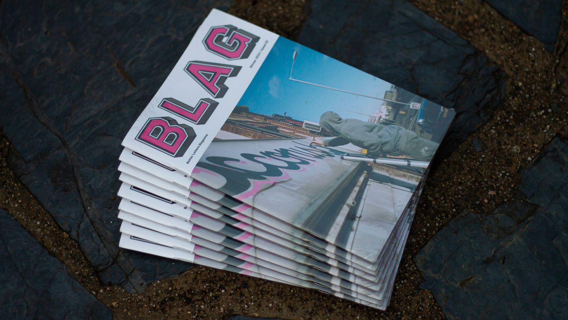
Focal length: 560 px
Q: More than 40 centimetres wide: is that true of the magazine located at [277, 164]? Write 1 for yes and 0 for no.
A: 0
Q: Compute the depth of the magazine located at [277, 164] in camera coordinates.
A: about 46.6 centimetres
